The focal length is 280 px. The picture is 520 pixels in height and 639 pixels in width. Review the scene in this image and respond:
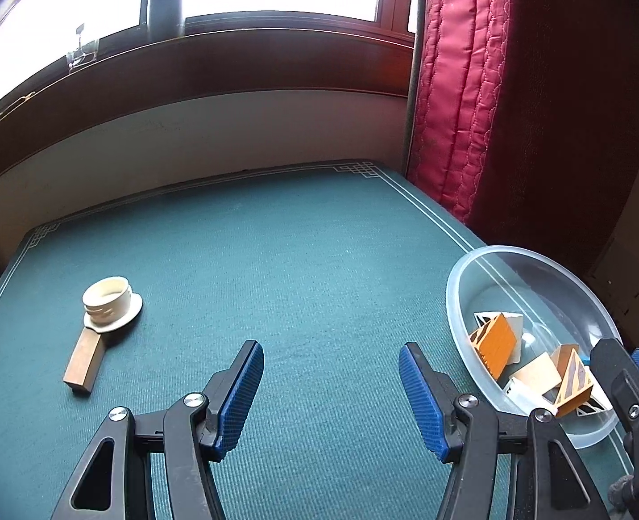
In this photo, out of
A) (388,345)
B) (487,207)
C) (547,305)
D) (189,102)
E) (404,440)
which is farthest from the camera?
(189,102)

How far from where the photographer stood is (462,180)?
0.340 meters

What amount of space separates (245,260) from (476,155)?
31.8 cm

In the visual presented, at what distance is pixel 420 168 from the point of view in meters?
0.427

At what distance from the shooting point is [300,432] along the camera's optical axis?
0.147 metres

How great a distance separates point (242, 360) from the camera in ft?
0.316

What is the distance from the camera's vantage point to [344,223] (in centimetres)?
33.9

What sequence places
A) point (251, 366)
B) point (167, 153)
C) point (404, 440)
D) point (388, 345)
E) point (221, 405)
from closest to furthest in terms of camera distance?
point (221, 405)
point (251, 366)
point (404, 440)
point (388, 345)
point (167, 153)

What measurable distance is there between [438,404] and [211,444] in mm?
69

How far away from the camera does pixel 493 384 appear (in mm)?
133

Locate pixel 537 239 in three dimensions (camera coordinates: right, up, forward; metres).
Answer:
(0.427, 0.047, 0.413)

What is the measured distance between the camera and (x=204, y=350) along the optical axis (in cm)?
19.1

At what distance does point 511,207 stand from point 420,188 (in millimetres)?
160

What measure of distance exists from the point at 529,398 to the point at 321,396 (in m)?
0.146

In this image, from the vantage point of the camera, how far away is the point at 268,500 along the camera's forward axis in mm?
110

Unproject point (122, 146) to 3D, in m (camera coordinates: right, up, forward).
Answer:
(-0.341, 0.200, 0.353)

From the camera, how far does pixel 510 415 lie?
6.3 centimetres

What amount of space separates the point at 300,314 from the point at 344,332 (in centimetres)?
3.9

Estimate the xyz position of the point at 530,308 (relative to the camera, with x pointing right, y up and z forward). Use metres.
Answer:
(0.227, -0.049, 0.227)

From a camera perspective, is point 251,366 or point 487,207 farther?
point 487,207

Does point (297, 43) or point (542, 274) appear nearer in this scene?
point (542, 274)

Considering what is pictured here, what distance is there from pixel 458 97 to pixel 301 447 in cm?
42.9

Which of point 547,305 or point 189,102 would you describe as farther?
point 189,102
